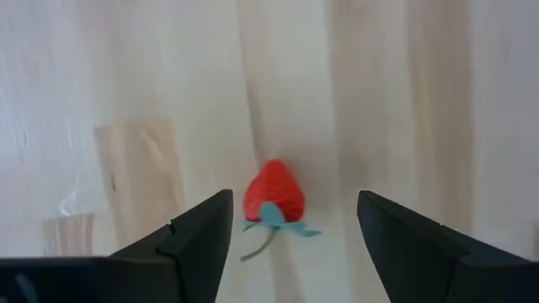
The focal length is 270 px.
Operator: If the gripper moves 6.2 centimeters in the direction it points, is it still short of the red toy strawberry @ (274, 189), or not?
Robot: no
